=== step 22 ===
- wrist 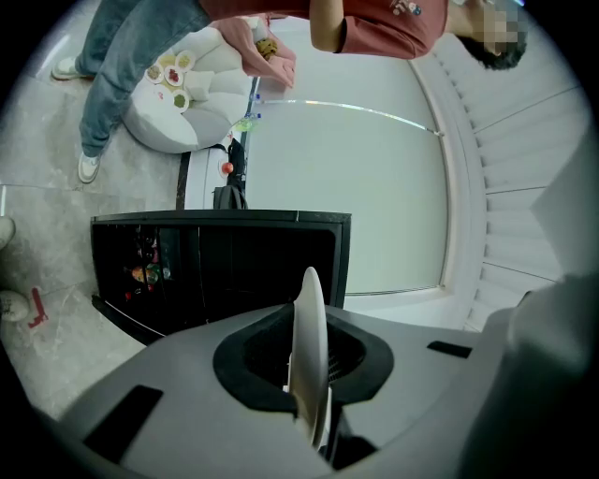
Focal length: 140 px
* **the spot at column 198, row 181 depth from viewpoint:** 81.5 cm
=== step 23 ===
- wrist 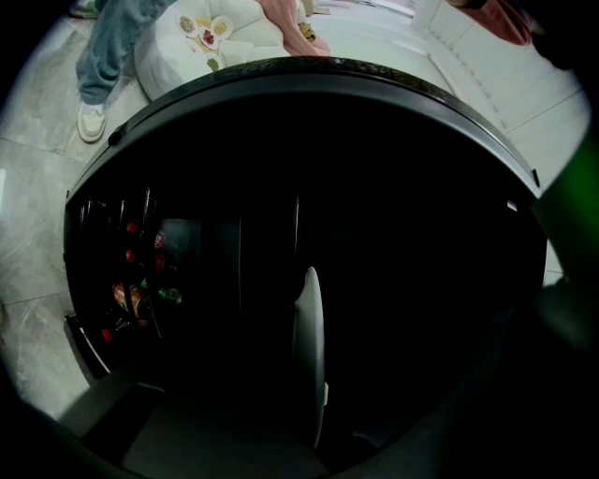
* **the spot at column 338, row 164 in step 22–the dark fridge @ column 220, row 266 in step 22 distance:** 106.2 cm
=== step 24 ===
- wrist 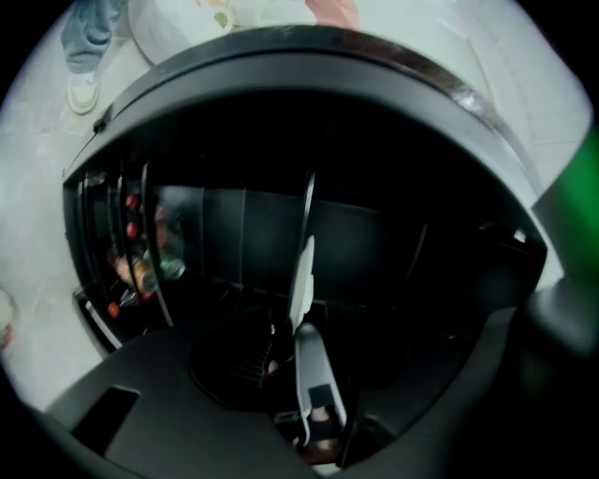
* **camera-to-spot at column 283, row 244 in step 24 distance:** 34.9 cm
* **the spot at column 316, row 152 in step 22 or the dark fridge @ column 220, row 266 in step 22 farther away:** The spot at column 316, row 152 in step 22
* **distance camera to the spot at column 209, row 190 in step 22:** 81.9 cm
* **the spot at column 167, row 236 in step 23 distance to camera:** 31.6 cm
